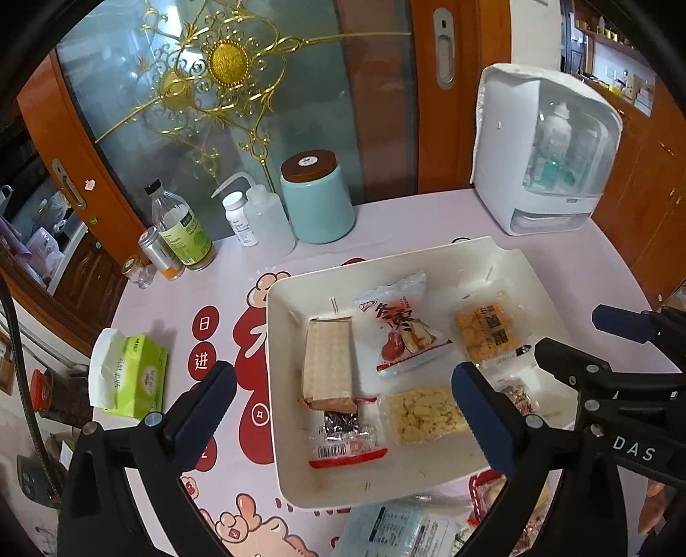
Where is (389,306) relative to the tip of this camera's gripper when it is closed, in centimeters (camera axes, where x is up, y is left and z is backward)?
(1.7, -5.6, -16.8)

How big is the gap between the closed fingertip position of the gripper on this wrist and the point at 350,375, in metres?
0.164

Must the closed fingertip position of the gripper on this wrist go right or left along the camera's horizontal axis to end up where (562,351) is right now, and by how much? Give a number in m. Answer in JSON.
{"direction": "right", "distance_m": 0.115}

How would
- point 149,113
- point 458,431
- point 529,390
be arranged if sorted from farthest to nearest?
point 149,113 > point 529,390 > point 458,431

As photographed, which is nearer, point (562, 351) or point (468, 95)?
point (562, 351)

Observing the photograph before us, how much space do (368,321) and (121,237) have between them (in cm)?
58.7

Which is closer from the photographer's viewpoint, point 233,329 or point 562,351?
point 562,351

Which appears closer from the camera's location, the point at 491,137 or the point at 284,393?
the point at 284,393

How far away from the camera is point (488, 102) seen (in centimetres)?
29.2

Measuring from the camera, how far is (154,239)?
0.390 meters

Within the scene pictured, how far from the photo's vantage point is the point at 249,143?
0.393 meters

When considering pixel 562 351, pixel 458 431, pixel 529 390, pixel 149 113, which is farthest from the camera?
pixel 149 113

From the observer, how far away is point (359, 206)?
0.496 metres

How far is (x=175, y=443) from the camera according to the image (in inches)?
2.22

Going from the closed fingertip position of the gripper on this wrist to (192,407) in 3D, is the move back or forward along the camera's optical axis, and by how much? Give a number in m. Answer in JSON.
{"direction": "back", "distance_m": 0.060}

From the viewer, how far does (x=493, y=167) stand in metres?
0.355

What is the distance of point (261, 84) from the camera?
0.309 meters

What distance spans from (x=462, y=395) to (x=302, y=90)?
458mm

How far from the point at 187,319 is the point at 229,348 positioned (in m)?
0.117

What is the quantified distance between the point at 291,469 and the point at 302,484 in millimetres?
21

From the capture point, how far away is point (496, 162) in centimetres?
33.8

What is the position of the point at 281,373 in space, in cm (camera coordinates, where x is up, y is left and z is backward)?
(-8.6, 6.1, -25.7)

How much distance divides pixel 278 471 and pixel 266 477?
10.2 centimetres

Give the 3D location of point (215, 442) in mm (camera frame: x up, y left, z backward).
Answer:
(-200, 165, -276)

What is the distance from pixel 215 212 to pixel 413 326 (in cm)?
45.2

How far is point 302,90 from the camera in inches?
13.28

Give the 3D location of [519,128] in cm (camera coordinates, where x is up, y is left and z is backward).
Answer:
(22.2, -24.5, -24.7)
